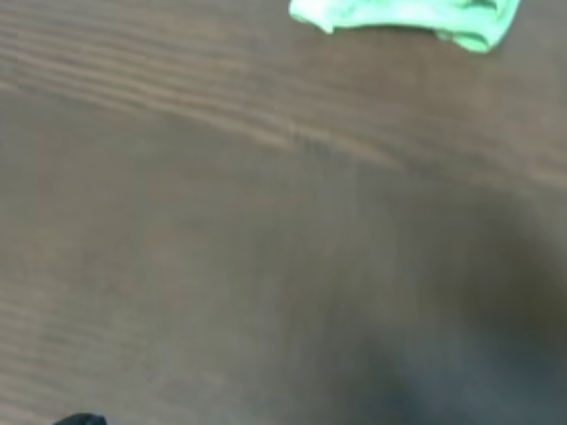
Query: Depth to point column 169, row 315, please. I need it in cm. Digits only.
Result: 31.6
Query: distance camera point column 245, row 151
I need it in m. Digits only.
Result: 0.364
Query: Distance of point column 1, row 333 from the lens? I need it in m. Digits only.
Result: 0.319
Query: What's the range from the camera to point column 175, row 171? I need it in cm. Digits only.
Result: 35.9
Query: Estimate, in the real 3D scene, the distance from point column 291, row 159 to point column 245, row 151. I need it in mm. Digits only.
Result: 25
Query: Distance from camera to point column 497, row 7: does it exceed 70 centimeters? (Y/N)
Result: N
